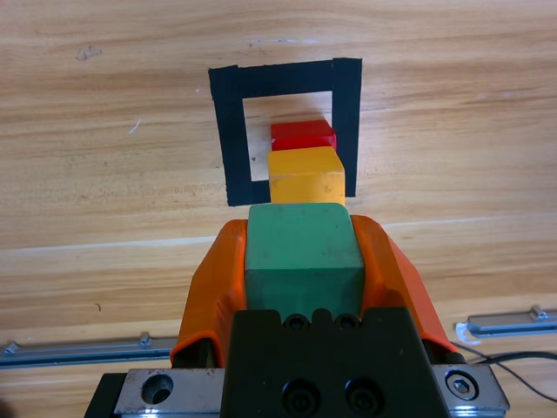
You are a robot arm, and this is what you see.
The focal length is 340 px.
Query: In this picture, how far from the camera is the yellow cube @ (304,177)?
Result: 18.2cm from the camera.
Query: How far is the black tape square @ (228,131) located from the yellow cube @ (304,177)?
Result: Roughly 9.1cm in a straight line.
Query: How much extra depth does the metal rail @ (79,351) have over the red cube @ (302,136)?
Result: Looks like 12.2cm.
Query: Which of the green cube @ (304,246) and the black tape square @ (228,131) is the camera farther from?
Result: The black tape square sits farther back.
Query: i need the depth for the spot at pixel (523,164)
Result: Roughly 26.5cm.
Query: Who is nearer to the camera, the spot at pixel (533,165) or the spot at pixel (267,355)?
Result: The spot at pixel (267,355) is nearer.
